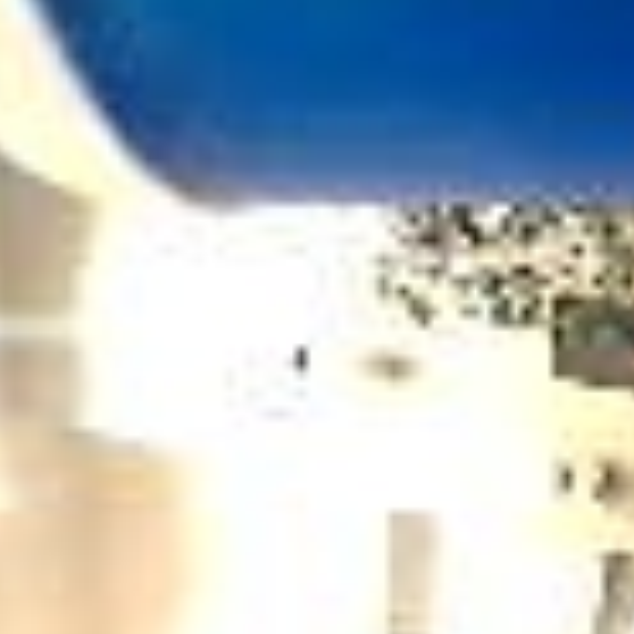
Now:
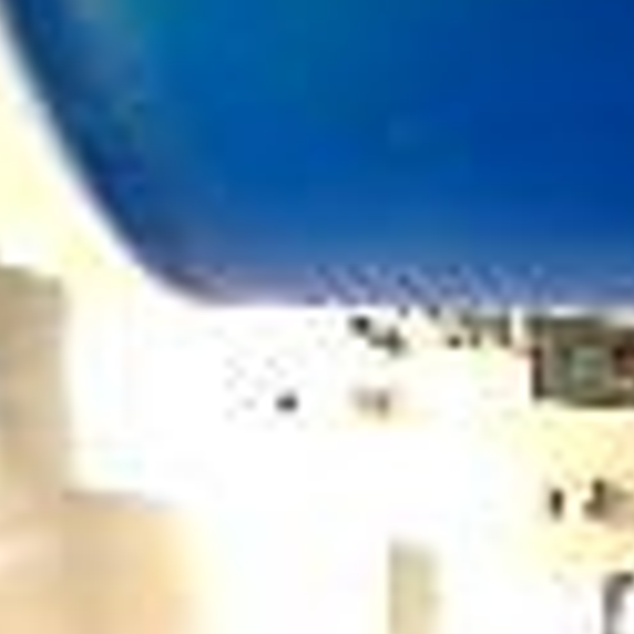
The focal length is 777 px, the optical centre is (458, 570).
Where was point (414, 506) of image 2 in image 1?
[420, 476]
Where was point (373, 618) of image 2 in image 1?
[372, 585]
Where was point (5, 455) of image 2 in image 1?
[6, 396]
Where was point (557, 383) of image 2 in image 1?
[575, 359]
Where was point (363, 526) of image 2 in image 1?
[367, 493]
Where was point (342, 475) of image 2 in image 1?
[351, 440]
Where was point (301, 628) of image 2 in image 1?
[298, 587]
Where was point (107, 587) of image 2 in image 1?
[104, 536]
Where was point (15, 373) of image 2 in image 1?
[19, 313]
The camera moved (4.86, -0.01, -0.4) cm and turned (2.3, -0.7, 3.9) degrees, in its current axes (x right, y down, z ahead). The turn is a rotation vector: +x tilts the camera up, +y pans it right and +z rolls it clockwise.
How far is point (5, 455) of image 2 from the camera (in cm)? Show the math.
Match in image 1: (6, 396)
Lens distortion: too large to triangulate
Depth ~ 374.5 cm
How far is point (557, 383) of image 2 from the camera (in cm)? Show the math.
Match in image 1: (575, 359)
Lens distortion: small
With the camera's turn undone = (575, 359) rotated by (-2.3, 0.7, -3.9) degrees = (570, 384)
Disparity in x = 570 - 557 = 13 px
Pixels from centre = 570 - 458 = 112 px
Depth = (focal length * move right - pixels from centre * move ahead) / disparity = (777 * 4.86 - 112 * (-0.4)) / 13 = (3776.22 - (-44.8)) / 13 = 3821.02 / 13 = 293.9 cm
